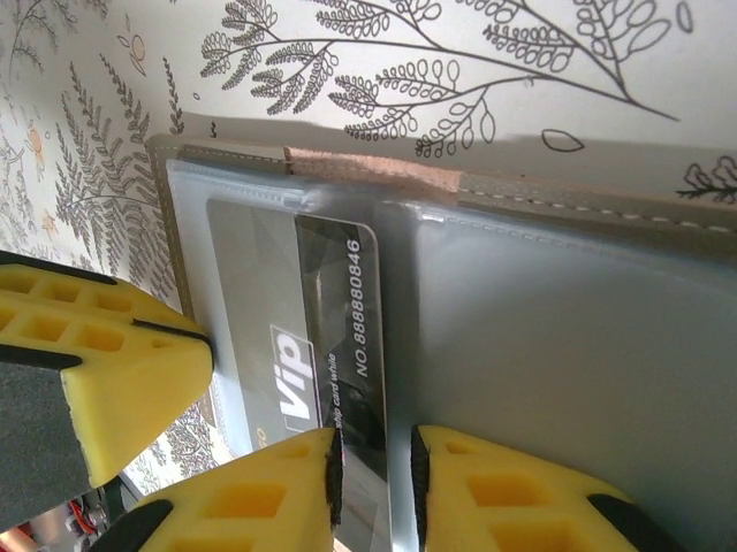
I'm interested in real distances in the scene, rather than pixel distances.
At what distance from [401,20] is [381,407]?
0.241ft

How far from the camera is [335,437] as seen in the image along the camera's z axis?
84 millimetres

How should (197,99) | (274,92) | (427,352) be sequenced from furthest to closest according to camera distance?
(197,99)
(274,92)
(427,352)

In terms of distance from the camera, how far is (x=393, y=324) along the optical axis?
0.282 ft

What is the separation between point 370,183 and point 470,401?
0.148 ft

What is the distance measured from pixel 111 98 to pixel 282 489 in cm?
15.4

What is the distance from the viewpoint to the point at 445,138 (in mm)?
81

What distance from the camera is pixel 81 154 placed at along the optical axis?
18.9 cm

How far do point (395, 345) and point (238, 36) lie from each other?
0.083 m

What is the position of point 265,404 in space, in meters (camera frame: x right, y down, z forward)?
(-0.029, 0.035, 0.122)

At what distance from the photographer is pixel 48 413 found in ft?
0.323

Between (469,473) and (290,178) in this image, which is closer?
(469,473)

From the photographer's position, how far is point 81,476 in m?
0.107

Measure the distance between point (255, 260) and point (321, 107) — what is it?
0.037 metres

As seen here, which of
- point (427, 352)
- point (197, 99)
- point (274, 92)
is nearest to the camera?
point (427, 352)

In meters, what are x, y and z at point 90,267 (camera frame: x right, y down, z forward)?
(-0.138, -0.004, 0.219)

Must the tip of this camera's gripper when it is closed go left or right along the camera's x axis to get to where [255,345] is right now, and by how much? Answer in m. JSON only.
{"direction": "left", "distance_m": 0.031}

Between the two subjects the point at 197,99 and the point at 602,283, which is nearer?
the point at 602,283

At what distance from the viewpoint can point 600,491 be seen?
0.209 ft

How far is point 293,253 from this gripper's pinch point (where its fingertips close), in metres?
0.044

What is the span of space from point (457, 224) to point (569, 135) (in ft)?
0.070

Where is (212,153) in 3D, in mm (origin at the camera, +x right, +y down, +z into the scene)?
(-42, -32, 118)

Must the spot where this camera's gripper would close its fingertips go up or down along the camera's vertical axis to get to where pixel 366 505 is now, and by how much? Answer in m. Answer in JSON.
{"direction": "down", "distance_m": 0.018}

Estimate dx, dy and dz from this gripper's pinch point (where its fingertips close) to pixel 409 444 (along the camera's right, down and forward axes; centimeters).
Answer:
(0.7, -0.1, 0.0)

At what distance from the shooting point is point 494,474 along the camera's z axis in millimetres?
70

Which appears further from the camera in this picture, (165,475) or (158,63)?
(165,475)

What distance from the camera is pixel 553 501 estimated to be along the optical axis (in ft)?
0.202
